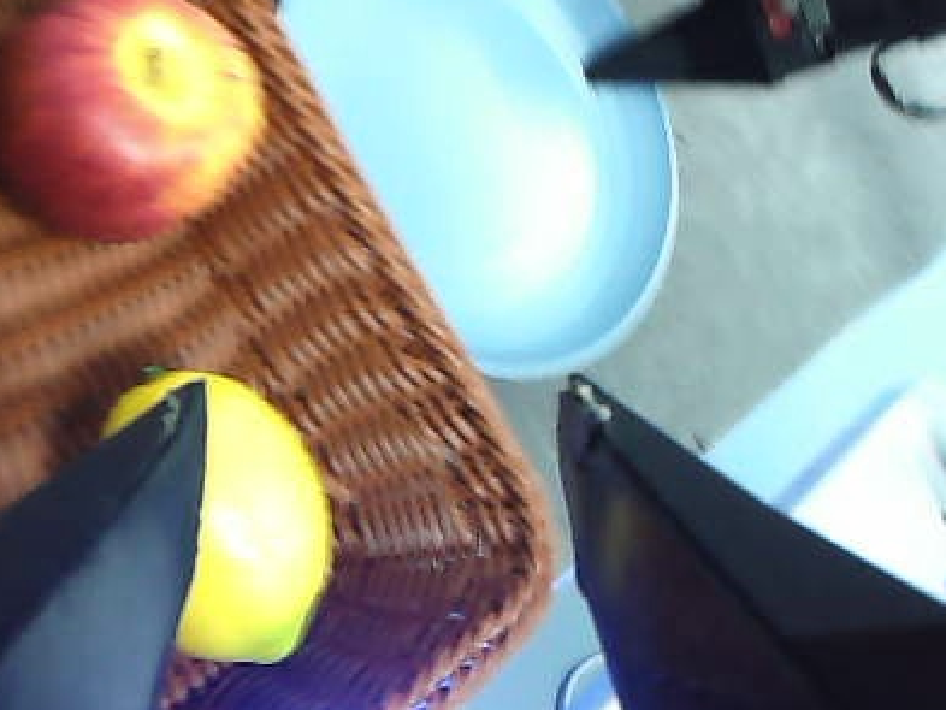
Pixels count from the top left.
**Question:** Does moving the lemon to the image centre require increasing its x-coordinate?
**Answer:** yes

**Question:** Would the NumPy slice img[:, img.shape[1] // 2:] include the lemon?
**Answer:** no

